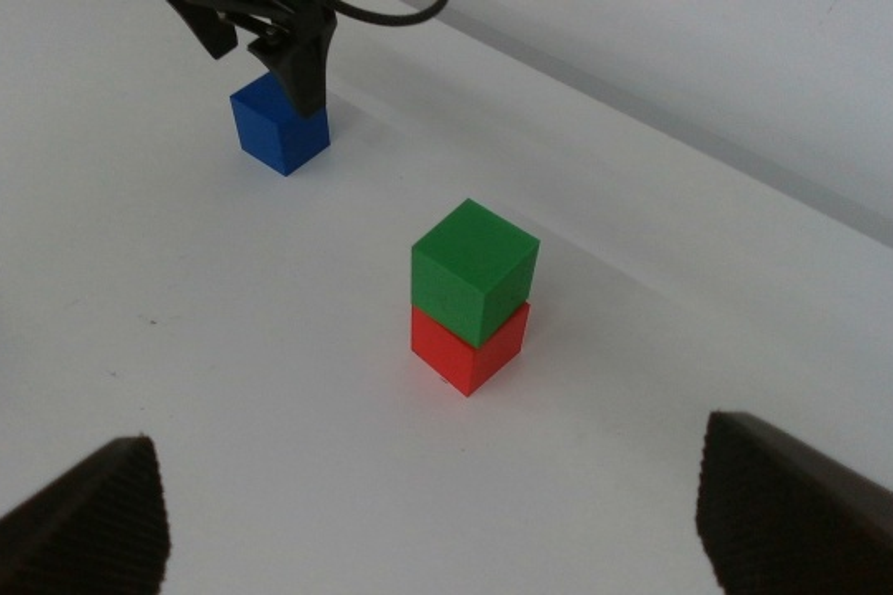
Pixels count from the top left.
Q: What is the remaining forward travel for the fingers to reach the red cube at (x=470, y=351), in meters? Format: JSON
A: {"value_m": 0.28}
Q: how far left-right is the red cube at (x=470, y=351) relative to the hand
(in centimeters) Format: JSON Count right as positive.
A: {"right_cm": 3}
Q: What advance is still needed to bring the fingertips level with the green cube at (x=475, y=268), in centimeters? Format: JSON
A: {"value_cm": 26}
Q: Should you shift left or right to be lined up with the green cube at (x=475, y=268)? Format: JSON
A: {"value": "right"}
